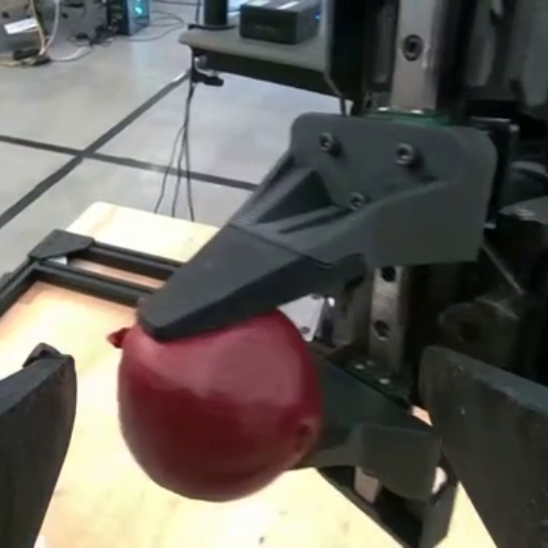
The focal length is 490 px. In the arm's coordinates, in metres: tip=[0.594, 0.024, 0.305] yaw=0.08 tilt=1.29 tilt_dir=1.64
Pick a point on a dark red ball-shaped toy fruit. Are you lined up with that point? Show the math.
Dark red ball-shaped toy fruit: pixel (219, 398)
Spot straight below the gripper: (247, 364)
Error right in the picture: about -0.006 m
Error up in the picture: about -0.012 m
Picture right, in the arm's axes = (cos(yaw), sin(yaw)) = (cos(0.08), sin(0.08)) = (0.997, 0.080)
Picture up, in the arm's axes = (-sin(yaw), cos(yaw)) = (-0.080, 0.997)
Move = error right * picture right + error up * picture up = -0.006 * (0.997, 0.080) + (-0.012) * (-0.080, 0.997) = (-0.005, -0.012) m
Target = tip + move = (0.594, 0.024) + (-0.005, -0.012) = (0.589, 0.012) m
Length of the move = sqrt((-0.005)^2 + (-0.012)^2) = 0.013 m
Lined up (within 0.02 m)? 0.013 < 0.02, so yes
